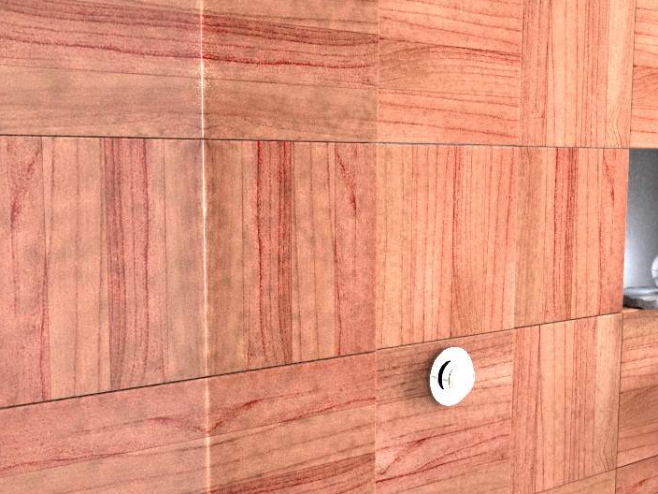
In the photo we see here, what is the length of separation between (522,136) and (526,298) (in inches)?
5.0

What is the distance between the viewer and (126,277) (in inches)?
40.5

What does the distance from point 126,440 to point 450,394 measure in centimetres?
49

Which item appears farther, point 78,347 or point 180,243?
point 180,243

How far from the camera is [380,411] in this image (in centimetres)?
81

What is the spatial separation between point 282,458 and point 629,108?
57 cm

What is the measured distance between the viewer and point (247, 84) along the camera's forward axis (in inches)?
38.8

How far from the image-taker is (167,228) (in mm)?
1059

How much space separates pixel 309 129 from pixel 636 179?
1.28ft

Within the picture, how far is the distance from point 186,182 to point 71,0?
259mm

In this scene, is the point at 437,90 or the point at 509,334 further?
the point at 437,90

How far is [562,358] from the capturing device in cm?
64

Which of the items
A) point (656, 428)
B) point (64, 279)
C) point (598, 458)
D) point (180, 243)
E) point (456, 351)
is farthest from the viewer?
point (180, 243)

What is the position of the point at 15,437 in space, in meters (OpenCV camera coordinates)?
(-0.37, 0.23, 0.96)

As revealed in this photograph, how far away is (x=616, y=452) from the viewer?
0.60 m

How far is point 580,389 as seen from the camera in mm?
624

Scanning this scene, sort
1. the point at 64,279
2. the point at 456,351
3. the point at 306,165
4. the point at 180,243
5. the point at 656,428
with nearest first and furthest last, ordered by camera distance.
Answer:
the point at 656,428 → the point at 456,351 → the point at 306,165 → the point at 64,279 → the point at 180,243

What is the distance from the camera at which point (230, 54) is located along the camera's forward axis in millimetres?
1014

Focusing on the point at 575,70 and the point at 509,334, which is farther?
the point at 509,334

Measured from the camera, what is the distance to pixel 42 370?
3.19 feet

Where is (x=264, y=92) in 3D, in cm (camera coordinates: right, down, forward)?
(-8, -18, 96)

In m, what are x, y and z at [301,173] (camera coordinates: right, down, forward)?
(-0.03, -0.08, 0.90)

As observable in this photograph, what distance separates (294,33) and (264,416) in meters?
0.45
